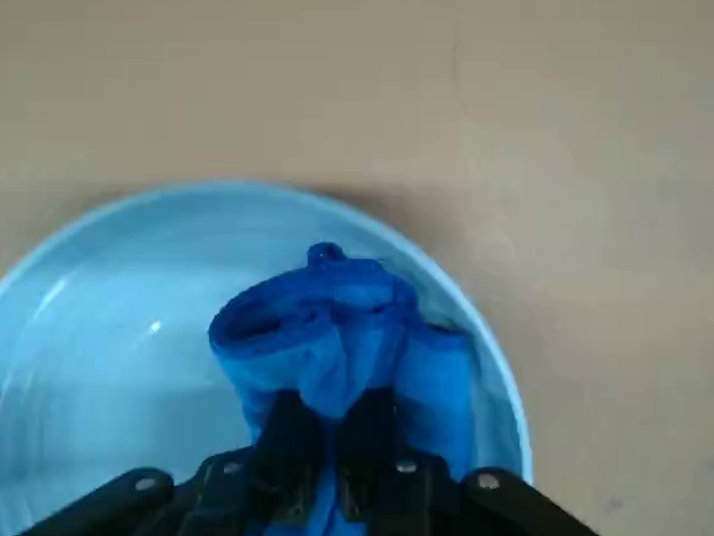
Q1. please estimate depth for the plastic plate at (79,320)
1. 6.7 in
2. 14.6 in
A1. 1

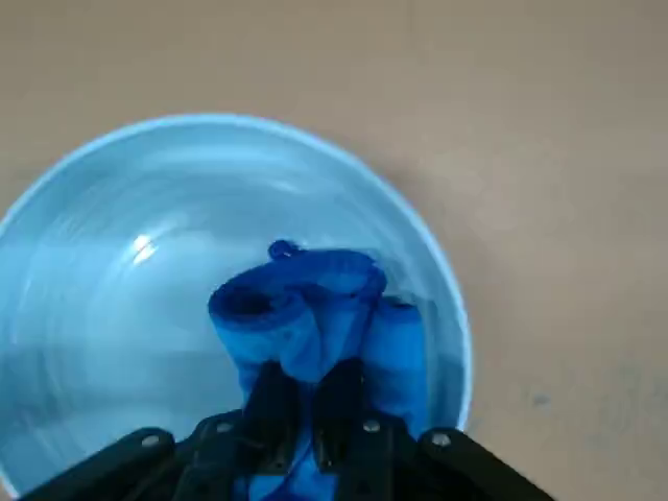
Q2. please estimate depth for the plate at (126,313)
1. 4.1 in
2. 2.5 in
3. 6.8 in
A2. 3

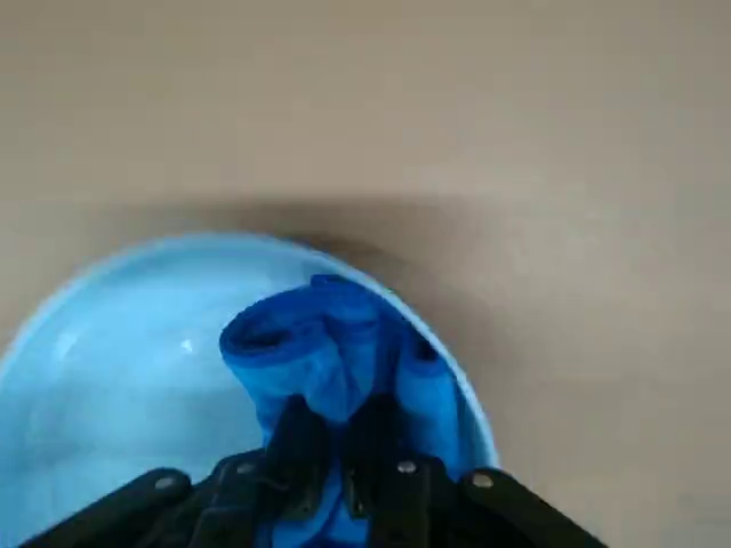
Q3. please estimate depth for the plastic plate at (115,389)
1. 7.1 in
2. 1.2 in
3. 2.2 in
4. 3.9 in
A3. 1

